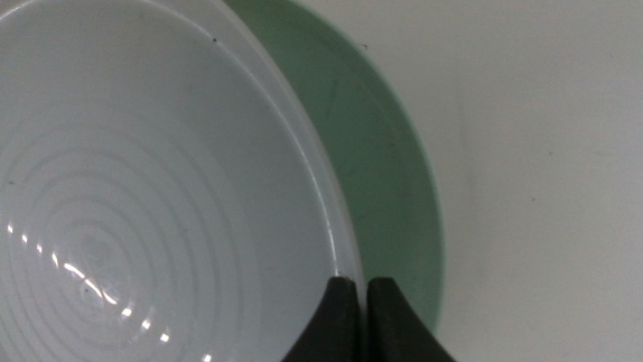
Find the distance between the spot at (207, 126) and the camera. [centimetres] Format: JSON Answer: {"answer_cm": 13}
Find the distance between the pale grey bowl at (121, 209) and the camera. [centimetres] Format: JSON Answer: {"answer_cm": 14}
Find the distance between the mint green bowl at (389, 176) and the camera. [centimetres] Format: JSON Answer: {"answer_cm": 17}
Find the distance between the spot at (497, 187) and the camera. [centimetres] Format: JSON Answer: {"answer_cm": 16}
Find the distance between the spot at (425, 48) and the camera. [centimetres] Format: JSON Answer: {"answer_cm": 17}
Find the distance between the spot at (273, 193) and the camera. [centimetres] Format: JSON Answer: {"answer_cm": 13}
